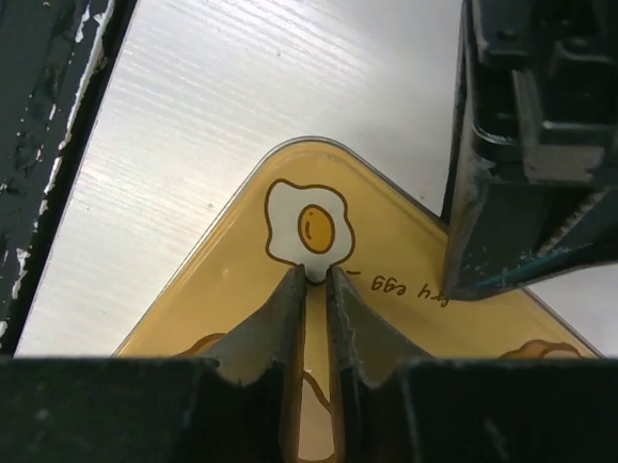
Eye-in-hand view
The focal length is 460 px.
the point at (303, 52) depth ... 191 mm
depth order the point at (44, 78) vs the point at (276, 178) - farther ... The point at (44, 78)
the point at (303, 52) distance from the point at (297, 5) ... 19 mm
3D distance between the point at (44, 78) and the point at (413, 317) ... 176 mm
the point at (413, 317) distance to camera ... 150 mm
